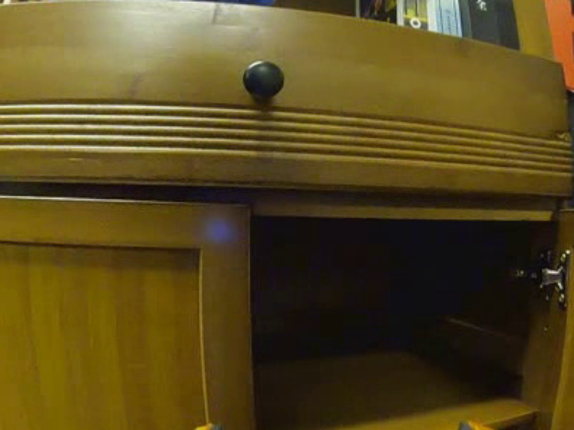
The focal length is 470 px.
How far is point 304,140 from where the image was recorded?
29.4 centimetres

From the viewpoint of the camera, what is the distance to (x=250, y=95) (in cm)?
28.9

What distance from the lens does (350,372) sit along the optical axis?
515 mm

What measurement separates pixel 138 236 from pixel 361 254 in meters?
0.401

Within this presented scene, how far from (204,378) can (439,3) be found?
18.72 inches

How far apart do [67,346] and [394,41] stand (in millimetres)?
334

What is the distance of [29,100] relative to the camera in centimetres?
26.2

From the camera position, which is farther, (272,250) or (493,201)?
(272,250)

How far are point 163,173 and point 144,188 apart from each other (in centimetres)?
1.8

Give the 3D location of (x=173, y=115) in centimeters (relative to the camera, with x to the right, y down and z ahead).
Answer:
(-7.2, -7.0, 28.1)

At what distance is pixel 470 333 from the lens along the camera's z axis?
1.479ft

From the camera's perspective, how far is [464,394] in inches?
16.29

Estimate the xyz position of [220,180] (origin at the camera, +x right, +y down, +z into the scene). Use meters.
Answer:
(-0.042, -0.024, 0.285)

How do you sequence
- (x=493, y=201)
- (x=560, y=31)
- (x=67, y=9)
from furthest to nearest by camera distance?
(x=560, y=31) > (x=493, y=201) > (x=67, y=9)

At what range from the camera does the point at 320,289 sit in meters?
0.624

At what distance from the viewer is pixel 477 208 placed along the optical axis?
318mm

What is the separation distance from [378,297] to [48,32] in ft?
1.790

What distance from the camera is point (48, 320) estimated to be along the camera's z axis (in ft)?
0.904

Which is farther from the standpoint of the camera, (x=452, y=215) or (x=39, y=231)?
(x=452, y=215)

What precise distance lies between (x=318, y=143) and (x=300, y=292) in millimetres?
368

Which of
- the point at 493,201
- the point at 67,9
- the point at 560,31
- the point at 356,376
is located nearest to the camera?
the point at 67,9

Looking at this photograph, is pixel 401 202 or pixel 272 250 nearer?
pixel 401 202

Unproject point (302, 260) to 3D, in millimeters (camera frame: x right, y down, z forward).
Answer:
(21, 70, 619)
